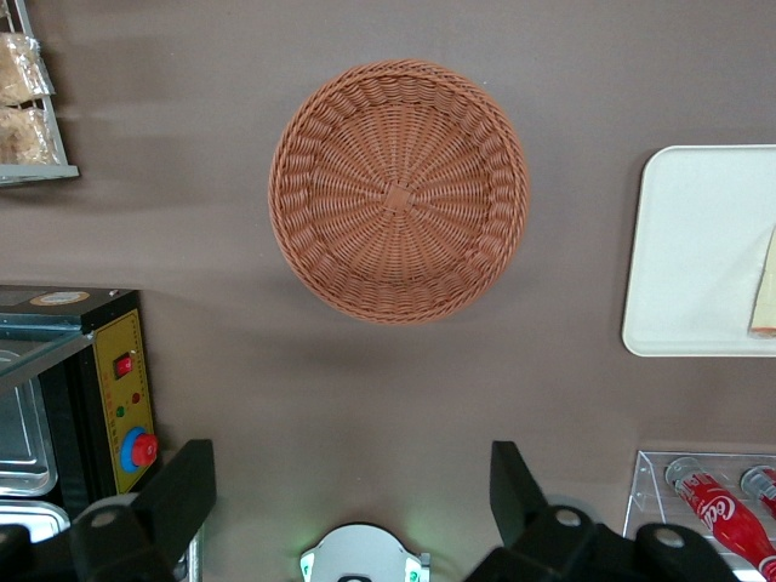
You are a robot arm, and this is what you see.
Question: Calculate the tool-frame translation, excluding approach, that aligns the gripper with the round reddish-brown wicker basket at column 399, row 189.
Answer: Right by 24 millimetres / up by 113 millimetres.

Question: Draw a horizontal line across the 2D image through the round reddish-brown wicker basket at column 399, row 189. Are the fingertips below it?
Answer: Yes.

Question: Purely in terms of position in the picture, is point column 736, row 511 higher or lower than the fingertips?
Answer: Lower.

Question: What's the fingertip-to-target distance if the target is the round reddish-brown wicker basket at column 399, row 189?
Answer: 441 millimetres.

